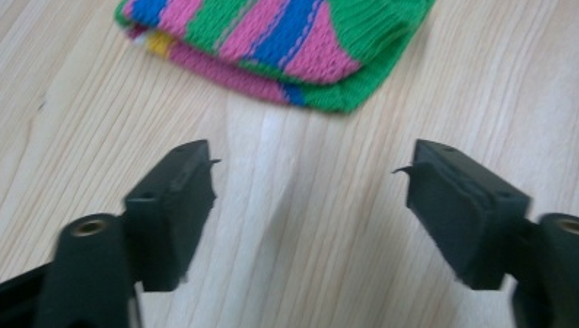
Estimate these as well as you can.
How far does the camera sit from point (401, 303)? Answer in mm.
113 mm
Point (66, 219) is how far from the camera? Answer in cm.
14.8 cm
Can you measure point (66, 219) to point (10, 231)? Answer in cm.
3.0 cm
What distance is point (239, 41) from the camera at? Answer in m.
0.139 m
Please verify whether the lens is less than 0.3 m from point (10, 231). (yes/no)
Yes
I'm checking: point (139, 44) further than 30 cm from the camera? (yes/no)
No
